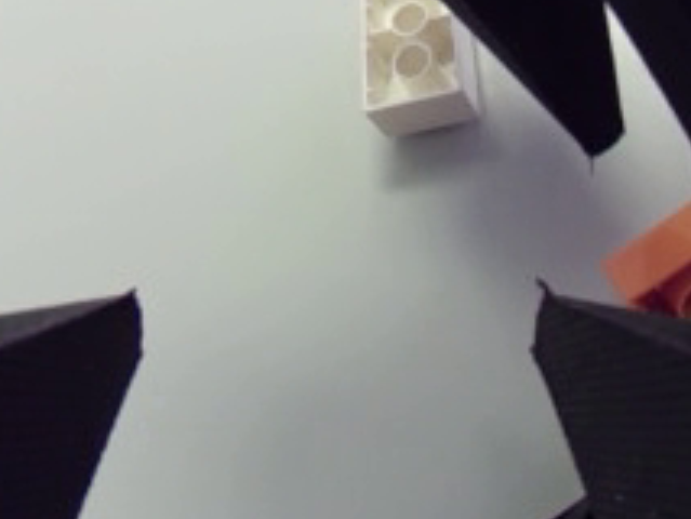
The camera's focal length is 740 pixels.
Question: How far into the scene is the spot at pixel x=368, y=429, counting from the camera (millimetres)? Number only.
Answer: 212

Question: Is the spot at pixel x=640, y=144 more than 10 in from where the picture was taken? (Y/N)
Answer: N

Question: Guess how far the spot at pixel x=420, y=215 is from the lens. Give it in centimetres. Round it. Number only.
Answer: 22

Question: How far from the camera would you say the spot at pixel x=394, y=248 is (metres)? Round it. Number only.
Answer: 0.23

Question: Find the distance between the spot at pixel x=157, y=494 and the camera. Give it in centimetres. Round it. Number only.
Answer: 23

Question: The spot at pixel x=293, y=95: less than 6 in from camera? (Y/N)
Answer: N

